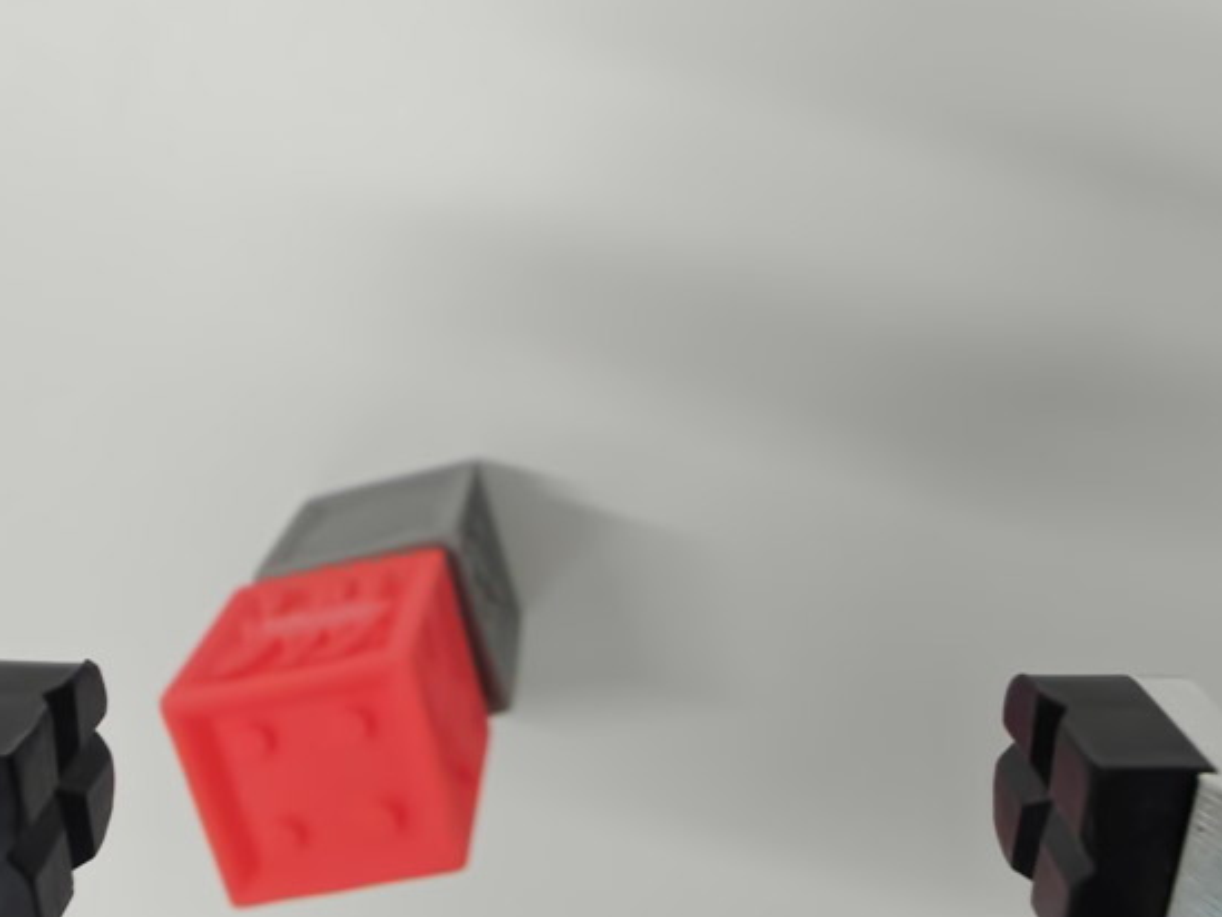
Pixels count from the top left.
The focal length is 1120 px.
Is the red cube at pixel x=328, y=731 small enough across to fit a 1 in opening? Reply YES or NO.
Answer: NO.
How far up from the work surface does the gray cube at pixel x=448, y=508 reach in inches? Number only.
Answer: 2.1
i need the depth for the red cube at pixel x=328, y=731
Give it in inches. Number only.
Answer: 9.3
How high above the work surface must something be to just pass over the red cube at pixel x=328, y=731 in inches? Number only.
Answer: 4.2
